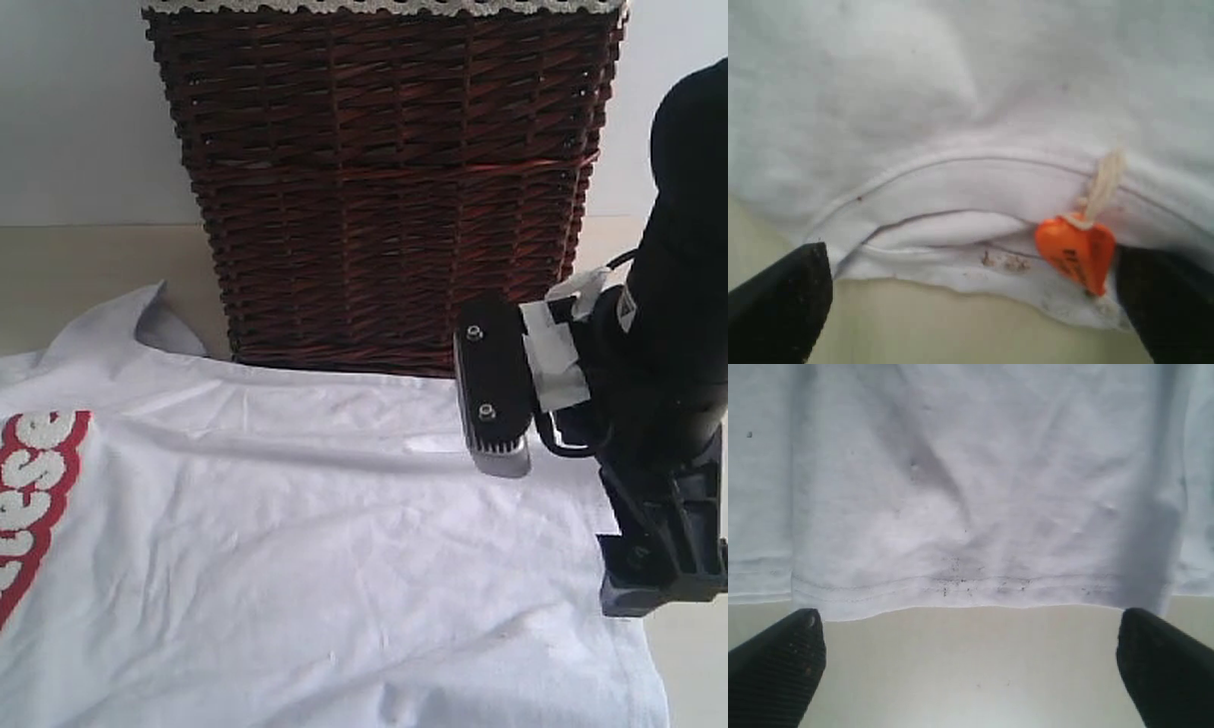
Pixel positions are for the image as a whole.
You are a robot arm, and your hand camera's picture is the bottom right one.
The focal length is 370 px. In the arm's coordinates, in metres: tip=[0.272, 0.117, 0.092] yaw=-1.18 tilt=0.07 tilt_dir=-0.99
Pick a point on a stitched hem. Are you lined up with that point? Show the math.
Stitched hem: pixel (955, 588)
Spot straight below the gripper: (958, 528)
Offset right in the picture ≈ -0.002 m
Offset up in the picture ≈ -0.039 m
Picture right, in the arm's axes = (cos(yaw), sin(yaw)) = (cos(-1.18), sin(-1.18)) = (0.381, -0.925)
Picture up, in the arm's axes = (-sin(yaw), cos(yaw)) = (0.925, 0.381)
Move = offset right × picture right + offset up × picture up = -0.002 × (0.381, -0.925) + (-0.039) × (0.925, 0.381) = (-0.037, -0.013) m
New position = tip + move = (0.272, 0.117) + (-0.037, -0.013) = (0.235, 0.104) m
Length of the move = √((-0.037)² + (-0.013)²) = 0.039 m
Lined up (within 0.02 m)? 0.039 ≥ 0.02, so no
